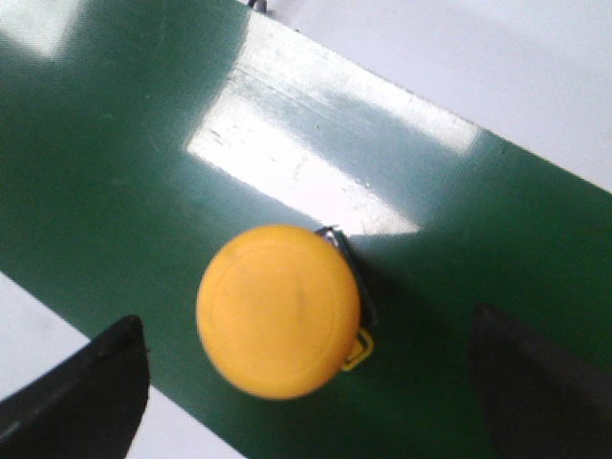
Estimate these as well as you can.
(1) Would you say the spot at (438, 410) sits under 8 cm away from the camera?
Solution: nope
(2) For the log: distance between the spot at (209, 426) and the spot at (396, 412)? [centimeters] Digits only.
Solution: 7.0
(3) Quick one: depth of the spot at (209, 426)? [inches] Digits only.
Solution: 7.1
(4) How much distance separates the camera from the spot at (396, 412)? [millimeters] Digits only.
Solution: 169
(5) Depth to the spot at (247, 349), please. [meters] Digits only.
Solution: 0.109
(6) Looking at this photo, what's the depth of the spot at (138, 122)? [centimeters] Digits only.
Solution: 19.6
